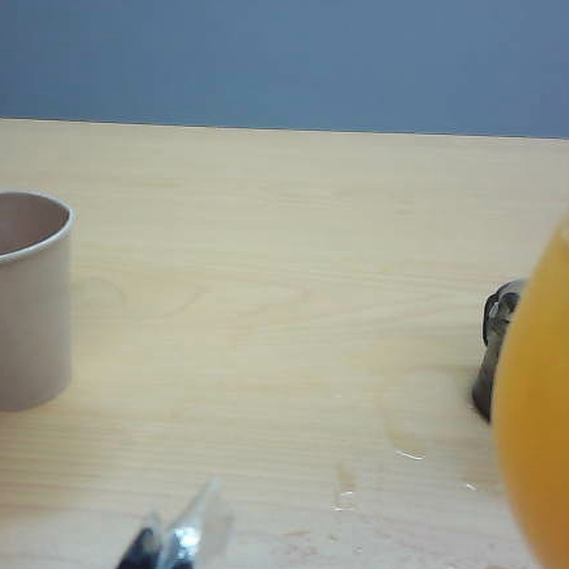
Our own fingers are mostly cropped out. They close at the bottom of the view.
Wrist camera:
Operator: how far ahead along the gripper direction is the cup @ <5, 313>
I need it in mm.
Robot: That'd be 171 mm.
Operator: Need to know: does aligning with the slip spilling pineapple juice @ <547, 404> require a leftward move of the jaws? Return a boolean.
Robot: False
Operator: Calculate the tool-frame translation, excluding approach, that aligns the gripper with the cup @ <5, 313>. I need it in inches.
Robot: Move 3.5 in left and 2.0 in down.
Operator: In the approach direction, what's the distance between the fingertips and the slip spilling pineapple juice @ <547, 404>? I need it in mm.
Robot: Still 17 mm.
